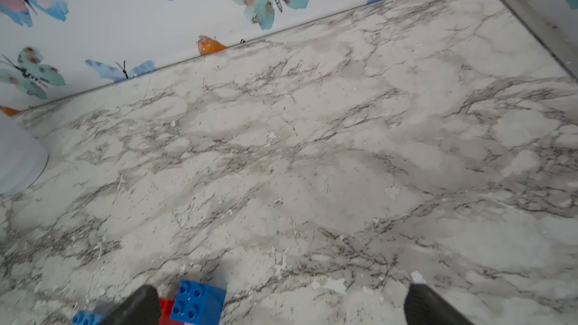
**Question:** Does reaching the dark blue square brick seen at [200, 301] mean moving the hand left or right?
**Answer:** Left.

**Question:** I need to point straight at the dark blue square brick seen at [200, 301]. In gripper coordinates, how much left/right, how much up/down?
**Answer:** Left: 0.071 metres, down: 0.132 metres.

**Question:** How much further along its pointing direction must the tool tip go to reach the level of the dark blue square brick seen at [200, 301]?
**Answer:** 0.095 metres.

